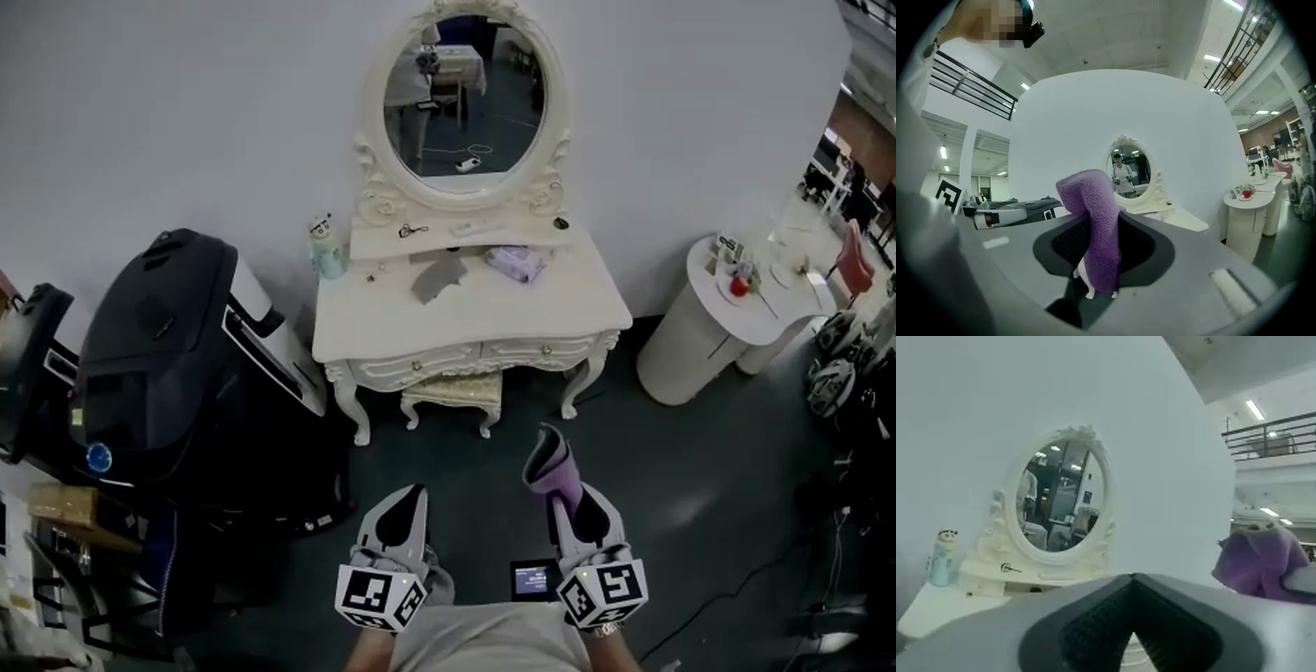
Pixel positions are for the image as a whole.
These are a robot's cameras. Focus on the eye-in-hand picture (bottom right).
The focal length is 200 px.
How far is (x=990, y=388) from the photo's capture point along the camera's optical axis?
77.0cm

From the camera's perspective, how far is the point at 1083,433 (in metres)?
0.983

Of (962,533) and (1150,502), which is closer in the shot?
(962,533)

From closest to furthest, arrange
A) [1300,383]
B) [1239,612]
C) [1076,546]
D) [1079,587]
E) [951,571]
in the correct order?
[1239,612]
[1079,587]
[951,571]
[1076,546]
[1300,383]

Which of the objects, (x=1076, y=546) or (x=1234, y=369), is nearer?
(x=1076, y=546)

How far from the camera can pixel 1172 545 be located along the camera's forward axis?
1.381 meters

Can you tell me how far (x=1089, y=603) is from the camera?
0.275 feet

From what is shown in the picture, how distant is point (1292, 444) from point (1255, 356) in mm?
2297

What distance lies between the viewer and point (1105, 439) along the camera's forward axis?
3.524ft

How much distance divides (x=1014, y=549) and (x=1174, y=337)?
5.547 metres

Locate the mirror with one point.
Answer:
(1060, 490)

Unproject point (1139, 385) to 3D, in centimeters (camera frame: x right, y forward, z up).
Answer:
(21.9, 119.5, 79.4)

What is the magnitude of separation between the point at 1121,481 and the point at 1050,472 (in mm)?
394

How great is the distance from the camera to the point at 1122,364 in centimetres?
111.6

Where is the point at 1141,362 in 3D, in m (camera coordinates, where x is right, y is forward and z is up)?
(0.235, 1.197, 1.004)

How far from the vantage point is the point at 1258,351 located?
2.988m

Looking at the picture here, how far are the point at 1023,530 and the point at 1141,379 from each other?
1191 mm

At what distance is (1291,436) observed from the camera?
2.794 m
